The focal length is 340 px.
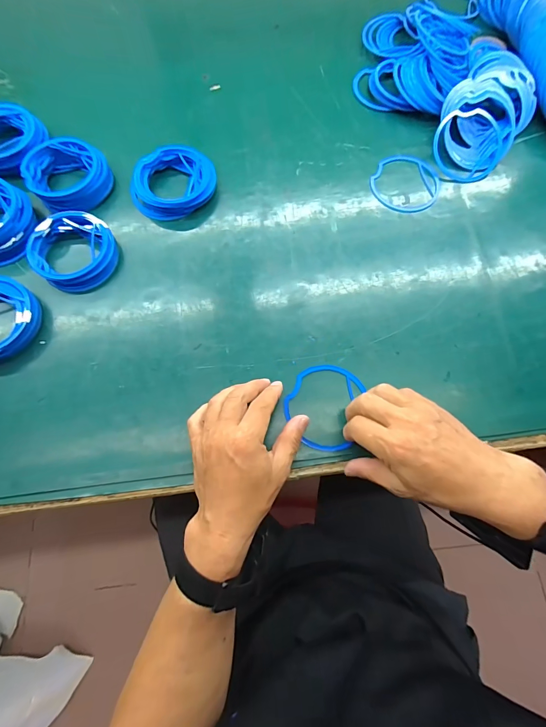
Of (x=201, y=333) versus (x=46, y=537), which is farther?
(x=46, y=537)

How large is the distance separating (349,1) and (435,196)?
44.1cm

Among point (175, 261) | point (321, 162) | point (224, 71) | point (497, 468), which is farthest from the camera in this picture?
point (224, 71)

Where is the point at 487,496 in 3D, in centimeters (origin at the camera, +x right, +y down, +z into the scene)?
(16.9, 10.5, 26.9)

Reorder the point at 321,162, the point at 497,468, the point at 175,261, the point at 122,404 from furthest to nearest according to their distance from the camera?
the point at 321,162 → the point at 175,261 → the point at 122,404 → the point at 497,468

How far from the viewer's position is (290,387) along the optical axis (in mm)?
384

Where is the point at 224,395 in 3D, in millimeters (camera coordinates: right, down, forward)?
(-49, 32, 343)

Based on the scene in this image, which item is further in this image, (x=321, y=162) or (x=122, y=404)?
(x=321, y=162)

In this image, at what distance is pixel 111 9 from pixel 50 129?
0.761ft

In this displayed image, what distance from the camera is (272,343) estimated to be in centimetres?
39.7

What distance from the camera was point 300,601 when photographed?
1.298 feet

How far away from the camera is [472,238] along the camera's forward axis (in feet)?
1.465

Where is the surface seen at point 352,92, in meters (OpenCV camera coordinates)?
(0.120, -0.412, 0.518)

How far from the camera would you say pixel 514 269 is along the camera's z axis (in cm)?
43.0

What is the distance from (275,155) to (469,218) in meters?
0.280

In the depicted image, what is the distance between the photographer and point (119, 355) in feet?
1.294

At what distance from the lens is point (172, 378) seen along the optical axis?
38.6 centimetres

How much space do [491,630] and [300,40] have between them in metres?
1.596

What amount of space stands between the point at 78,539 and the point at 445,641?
101.5 cm

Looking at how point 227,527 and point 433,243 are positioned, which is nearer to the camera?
point 227,527

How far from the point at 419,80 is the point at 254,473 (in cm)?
57.8

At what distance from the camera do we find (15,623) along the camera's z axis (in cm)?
92.4

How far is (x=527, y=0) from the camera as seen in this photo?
0.499 meters
